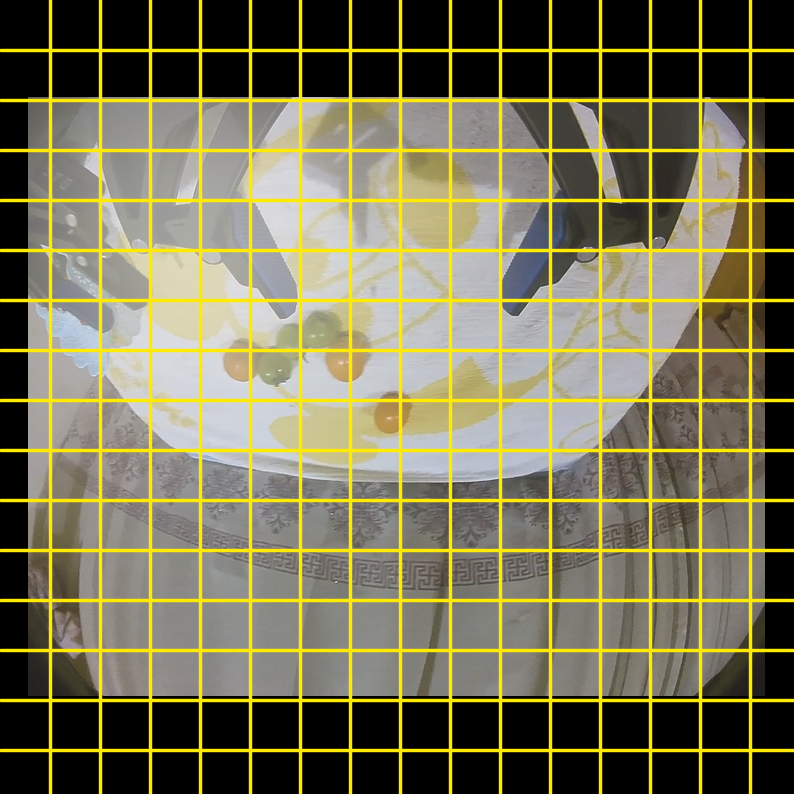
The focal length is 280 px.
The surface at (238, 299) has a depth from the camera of 0.210 m.
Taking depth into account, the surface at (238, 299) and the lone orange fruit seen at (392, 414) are 0.184 m apart.
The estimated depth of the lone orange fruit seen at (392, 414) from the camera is 0.283 m.
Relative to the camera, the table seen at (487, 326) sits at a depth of 0.218 m.
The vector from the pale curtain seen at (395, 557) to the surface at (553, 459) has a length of 0.295 m.
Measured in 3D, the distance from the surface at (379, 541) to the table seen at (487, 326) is 0.394 m.
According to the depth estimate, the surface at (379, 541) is 0.439 m from the camera.
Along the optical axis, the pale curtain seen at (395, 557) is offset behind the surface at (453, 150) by 0.290 m.
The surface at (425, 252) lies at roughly 0.177 m from the camera.
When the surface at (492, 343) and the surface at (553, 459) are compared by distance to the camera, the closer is the surface at (492, 343).
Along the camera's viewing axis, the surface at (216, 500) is 0.477 m out.
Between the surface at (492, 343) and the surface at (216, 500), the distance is 0.593 m.
